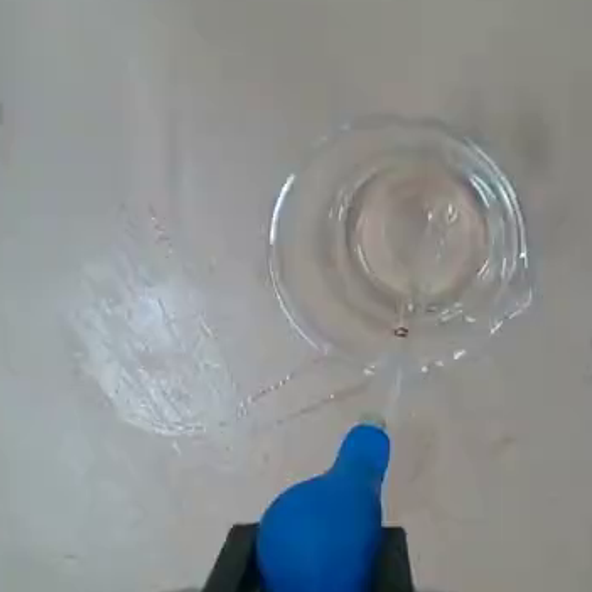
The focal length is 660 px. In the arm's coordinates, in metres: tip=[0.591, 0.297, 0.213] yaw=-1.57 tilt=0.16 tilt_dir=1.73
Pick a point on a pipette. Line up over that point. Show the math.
Pipette: pixel (322, 540)
Spot straight below the gripper: (320, 557)
Error right in the image ≈ 0.005 m
Error up in the image ≈ 0.014 m
Image right, in the arm's axes = (cos(yaw), sin(yaw)) = (cos(-1.57), sin(-1.57)) = (0.001, -1.000)
Image up, in the arm's axes = (-sin(yaw), cos(yaw)) = (1.000, 0.001)
Move = error right × image right + error up × image up = 0.005 × (0.001, -1.000) + 0.014 × (1.000, 0.001) = (0.014, -0.005) m
Target = tip + move = (0.591, 0.297) + (0.014, -0.005) = (0.605, 0.292) m
Length of the move = √(0.014² + (-0.005)²) = 0.015 m
Lined up to begin with (within 0.02 m)? 0.015 < 0.02, so yes
